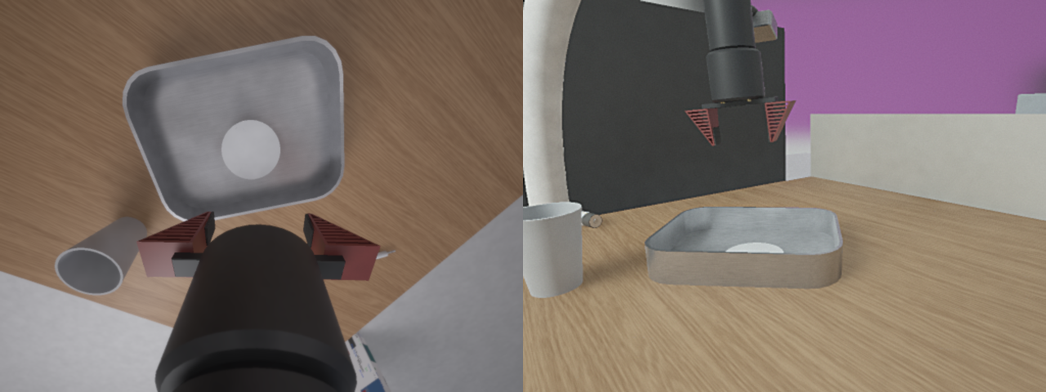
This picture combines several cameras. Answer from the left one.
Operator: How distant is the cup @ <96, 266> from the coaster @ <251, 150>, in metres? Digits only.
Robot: 0.283
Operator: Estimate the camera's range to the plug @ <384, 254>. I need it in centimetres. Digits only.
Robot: 38.9
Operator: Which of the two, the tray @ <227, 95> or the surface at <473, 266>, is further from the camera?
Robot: surface at <473, 266>
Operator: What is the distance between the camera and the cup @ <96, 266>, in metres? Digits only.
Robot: 0.292
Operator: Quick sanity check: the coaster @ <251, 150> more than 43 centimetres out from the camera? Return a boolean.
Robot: False
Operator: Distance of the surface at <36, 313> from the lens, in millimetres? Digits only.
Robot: 1192
